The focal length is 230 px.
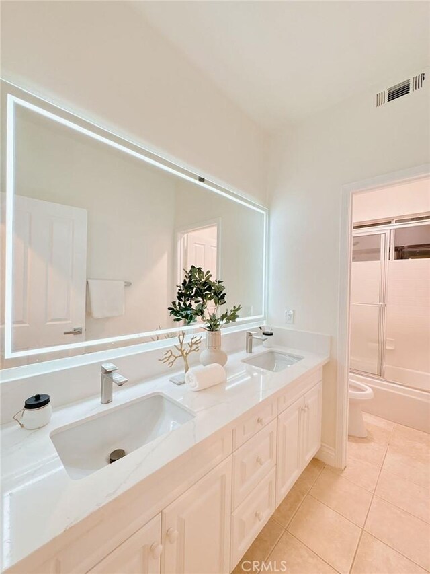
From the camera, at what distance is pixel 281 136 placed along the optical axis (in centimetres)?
200

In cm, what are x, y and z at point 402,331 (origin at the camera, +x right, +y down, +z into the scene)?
(233, 55, 285)

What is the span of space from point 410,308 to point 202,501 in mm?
3158

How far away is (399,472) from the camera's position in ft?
5.40

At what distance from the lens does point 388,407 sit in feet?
7.53

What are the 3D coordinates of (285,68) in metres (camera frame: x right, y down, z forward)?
(0.45, -1.38, 1.46)

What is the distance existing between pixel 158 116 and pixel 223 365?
1.46 meters

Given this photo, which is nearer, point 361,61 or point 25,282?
point 25,282

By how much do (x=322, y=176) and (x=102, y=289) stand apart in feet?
5.77

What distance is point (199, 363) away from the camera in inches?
58.4

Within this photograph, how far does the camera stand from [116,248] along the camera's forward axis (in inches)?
48.8

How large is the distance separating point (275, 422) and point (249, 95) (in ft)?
6.99

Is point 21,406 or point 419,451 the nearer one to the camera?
point 21,406

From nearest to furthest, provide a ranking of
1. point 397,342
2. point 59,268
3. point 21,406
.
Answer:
point 21,406 → point 59,268 → point 397,342

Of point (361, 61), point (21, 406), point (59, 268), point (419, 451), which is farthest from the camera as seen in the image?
point (419, 451)

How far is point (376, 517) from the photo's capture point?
133 cm

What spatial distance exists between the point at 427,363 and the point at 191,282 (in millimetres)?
3090

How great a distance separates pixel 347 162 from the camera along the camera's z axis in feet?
5.44

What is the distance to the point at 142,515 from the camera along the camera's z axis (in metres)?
0.64

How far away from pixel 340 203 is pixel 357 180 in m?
0.17

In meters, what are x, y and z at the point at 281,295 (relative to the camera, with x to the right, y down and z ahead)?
(0.58, 0.07, 2.01)

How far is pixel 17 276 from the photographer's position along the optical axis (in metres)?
0.93

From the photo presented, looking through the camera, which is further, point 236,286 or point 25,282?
point 236,286
